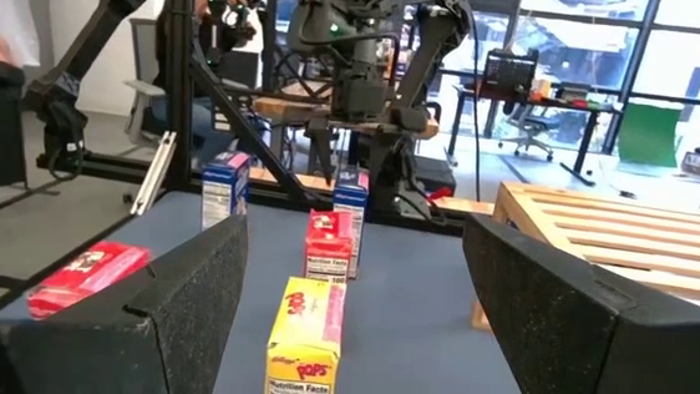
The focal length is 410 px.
The yellow box located at (303, 349) vs. the blue cereal box located at (350, 192): which is closer to the gripper fingertips?
a. the yellow box
b. the blue cereal box

a. the yellow box

Which way, closer to the camera or farther from it, must the blue cereal box located at (350, 192) be carried to arrive at the red box located at (112, 258)?
a. farther
b. closer

b. closer

Compared with the red box located at (112, 258), is the blue cereal box located at (350, 192) further right or left in the photo?
a. left
b. right

b. right

Picture-wise, is the yellow box located at (303, 349) up or down from the red box located at (112, 258)?
a. down
b. up

a. down

